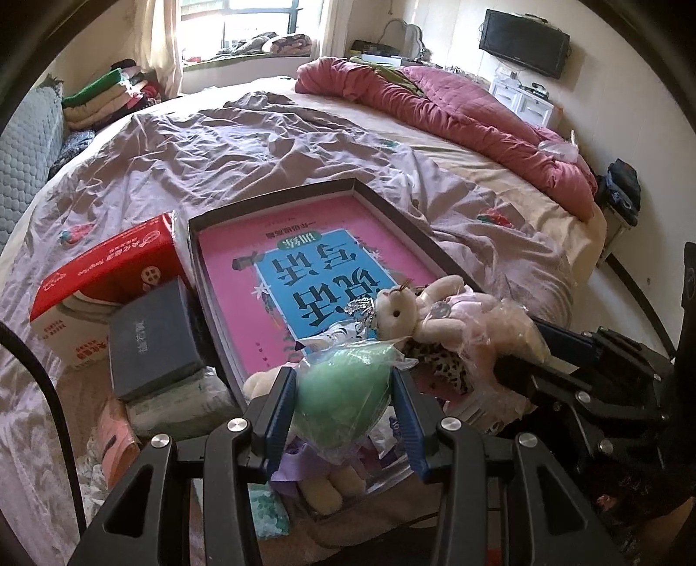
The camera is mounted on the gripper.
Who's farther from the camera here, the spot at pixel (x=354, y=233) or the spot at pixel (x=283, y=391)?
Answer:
Probably the spot at pixel (x=354, y=233).
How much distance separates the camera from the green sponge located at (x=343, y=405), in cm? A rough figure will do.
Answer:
10 cm.
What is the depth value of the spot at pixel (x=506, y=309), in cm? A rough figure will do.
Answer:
About 13 cm.
